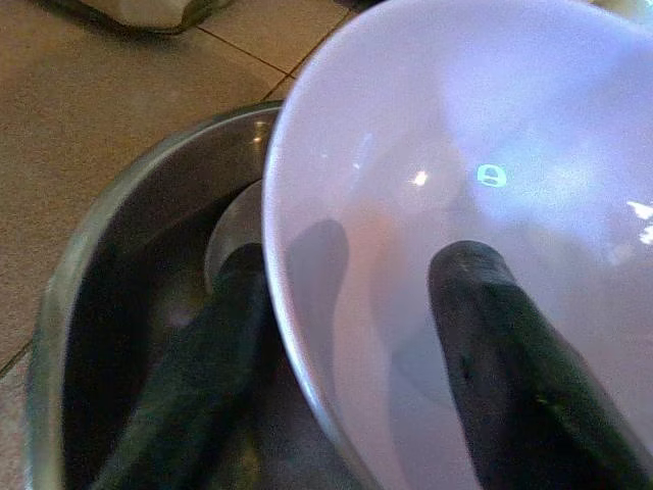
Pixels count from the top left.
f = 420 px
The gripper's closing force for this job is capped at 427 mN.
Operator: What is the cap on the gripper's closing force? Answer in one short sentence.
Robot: The closing force is capped at 427 mN.
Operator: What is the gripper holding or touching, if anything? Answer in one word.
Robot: Bowl
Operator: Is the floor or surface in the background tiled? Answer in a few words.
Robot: Yes, it is tiled.
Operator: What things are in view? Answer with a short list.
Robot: Pale bowl, metal basin, dark gripper fingers, tiles
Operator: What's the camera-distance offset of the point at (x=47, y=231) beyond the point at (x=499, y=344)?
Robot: about 5.9 centimetres
